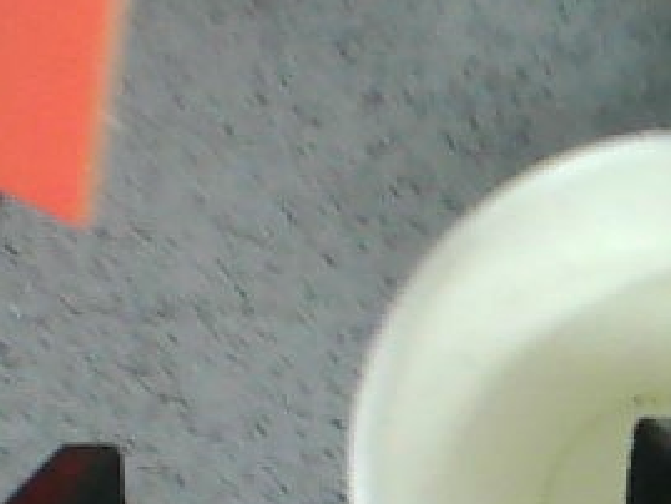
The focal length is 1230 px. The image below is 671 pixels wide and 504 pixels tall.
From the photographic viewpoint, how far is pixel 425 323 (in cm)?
18.4

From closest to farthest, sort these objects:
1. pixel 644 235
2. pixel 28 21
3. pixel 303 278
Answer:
1. pixel 28 21
2. pixel 644 235
3. pixel 303 278

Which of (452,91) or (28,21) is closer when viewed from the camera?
(28,21)

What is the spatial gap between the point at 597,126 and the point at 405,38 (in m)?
0.059

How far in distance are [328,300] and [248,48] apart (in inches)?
3.15

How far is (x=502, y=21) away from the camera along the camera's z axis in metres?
0.334

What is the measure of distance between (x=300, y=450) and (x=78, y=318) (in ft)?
0.241

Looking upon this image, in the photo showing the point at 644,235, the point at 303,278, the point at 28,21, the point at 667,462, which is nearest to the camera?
the point at 667,462

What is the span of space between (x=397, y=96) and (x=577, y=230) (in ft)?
0.494

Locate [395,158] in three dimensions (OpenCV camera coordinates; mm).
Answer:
(16, -25, 328)

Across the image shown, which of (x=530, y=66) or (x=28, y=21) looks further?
(x=530, y=66)

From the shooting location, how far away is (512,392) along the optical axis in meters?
0.199

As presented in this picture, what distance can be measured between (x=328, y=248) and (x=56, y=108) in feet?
0.526

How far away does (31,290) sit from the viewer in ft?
1.124

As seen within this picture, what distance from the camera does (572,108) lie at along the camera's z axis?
321 millimetres

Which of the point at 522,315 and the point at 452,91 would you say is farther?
the point at 452,91

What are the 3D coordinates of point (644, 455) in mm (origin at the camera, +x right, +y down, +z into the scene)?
(28, 18, 113)

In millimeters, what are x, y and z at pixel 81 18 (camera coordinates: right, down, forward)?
(-33, -31, 162)

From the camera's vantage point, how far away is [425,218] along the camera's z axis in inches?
12.61

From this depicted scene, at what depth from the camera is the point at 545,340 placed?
0.652 ft

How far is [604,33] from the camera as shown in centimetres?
32.5

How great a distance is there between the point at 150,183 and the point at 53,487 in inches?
9.63

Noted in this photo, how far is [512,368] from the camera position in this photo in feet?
0.648
